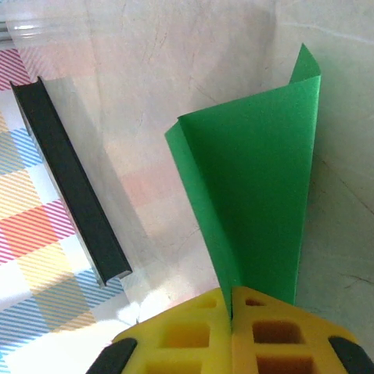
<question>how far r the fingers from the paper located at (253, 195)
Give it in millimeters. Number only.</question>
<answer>34</answer>
